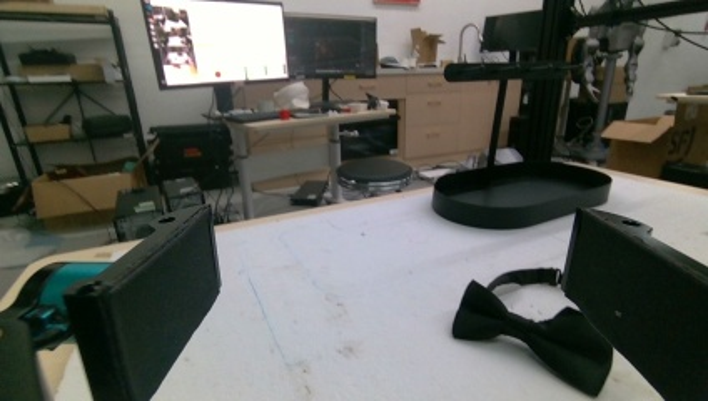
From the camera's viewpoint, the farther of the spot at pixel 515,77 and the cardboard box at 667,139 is the cardboard box at 667,139.
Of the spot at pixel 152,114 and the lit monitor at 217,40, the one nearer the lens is the lit monitor at 217,40.
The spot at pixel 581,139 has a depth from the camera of 11.8 feet.
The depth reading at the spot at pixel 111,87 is 8.4 feet.
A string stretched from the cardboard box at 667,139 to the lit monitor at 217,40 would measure 7.7 feet.
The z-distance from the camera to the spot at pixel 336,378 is 0.8 feet.
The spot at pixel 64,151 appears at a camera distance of 8.1 feet.
